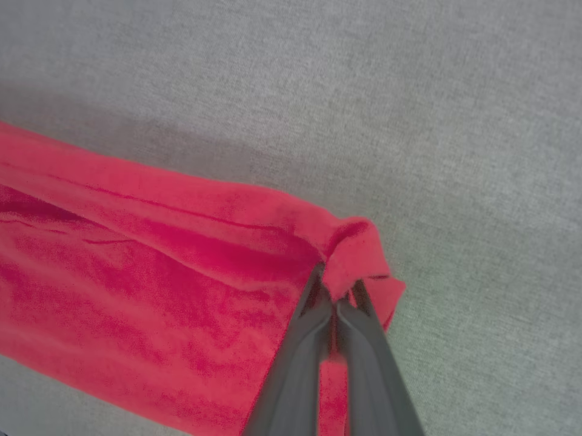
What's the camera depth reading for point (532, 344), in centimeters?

13 cm

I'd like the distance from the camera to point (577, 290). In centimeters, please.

13 cm

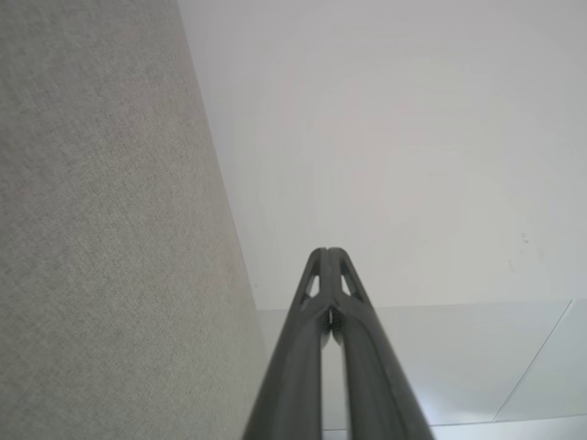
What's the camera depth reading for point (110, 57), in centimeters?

19 cm

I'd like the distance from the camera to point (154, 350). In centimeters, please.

23 cm

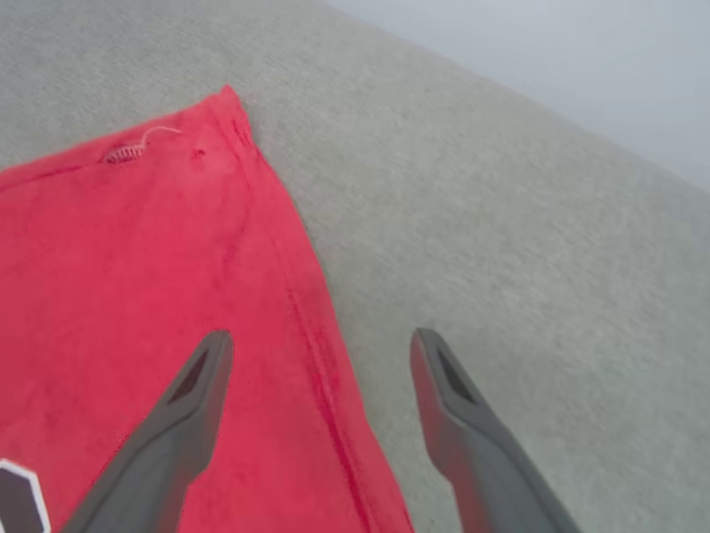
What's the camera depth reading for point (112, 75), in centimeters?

25 cm

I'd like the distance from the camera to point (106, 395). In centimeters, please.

18 cm

